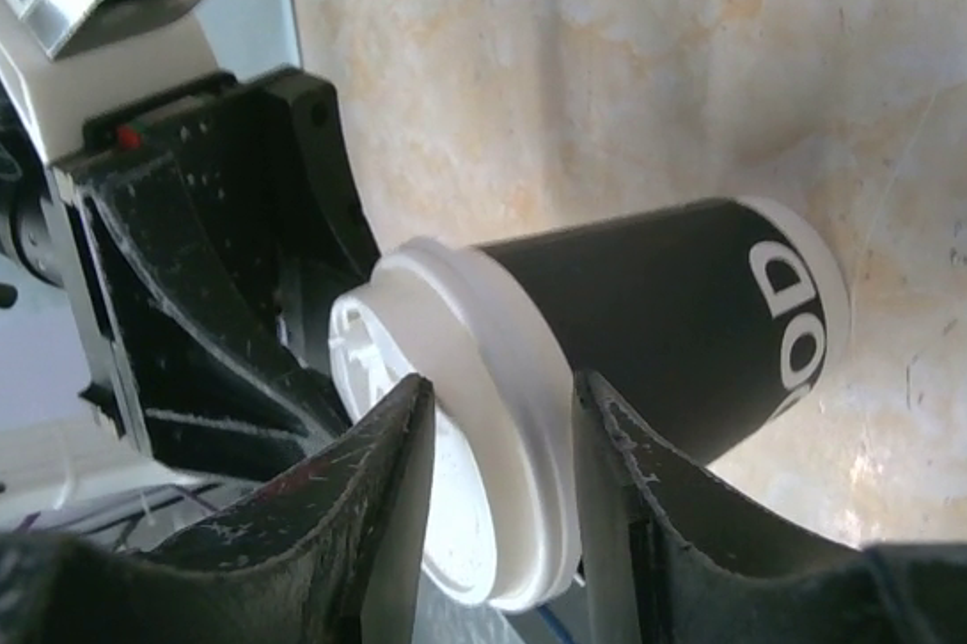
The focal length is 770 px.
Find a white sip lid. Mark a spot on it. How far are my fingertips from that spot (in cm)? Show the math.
Where the fingertips would meet: pixel (503, 386), depth: about 14.9 cm
White sip lid: pixel (442, 320), depth: about 16.0 cm
Ahead = object depth - fingertip depth = 16.0 - 14.9 = 1.1 cm
Right of the fingertips: about -1.3 cm
Down from the fingertips: about -1.2 cm
Straight-line distance = sqrt(ahead^2 + right^2 + down^2) = sqrt(1.1^2 + (-1.3)^2 + (-1.2)^2) = 2.1 cm
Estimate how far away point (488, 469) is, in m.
0.152
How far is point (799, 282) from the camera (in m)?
0.202
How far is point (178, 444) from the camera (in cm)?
22.4
